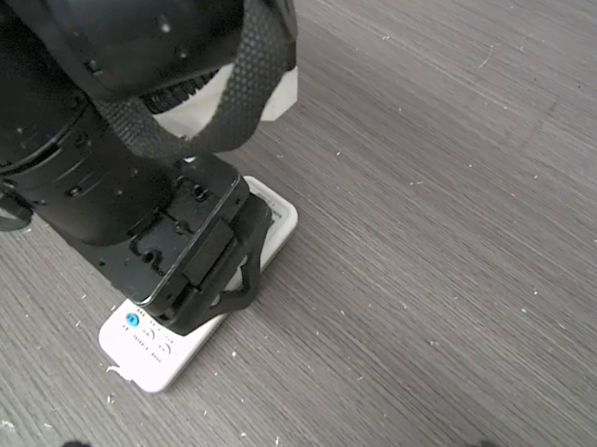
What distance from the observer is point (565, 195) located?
0.335m

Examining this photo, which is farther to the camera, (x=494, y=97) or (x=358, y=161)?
(x=494, y=97)

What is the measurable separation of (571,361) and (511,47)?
24.4cm

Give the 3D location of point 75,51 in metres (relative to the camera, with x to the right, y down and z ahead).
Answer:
(-0.056, -0.041, 0.115)

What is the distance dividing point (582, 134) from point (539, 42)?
3.66 inches

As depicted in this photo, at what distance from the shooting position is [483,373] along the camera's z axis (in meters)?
0.280

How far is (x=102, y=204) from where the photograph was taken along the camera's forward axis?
0.173 metres

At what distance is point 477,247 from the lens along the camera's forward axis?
1.037ft

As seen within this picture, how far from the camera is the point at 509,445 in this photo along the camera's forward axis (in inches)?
10.37

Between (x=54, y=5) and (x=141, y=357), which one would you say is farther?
(x=141, y=357)

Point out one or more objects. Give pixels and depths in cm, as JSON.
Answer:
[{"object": "remote control", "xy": [159, 358], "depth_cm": 25.8}]

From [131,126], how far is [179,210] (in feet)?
0.209

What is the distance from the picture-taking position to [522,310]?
0.297 m

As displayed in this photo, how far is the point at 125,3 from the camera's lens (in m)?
0.107

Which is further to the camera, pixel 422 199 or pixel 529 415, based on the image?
pixel 422 199

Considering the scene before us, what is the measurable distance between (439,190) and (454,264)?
2.06 inches

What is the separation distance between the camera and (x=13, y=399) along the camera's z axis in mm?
272

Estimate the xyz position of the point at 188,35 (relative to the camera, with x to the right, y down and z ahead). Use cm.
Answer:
(-2.7, -4.3, 11.3)
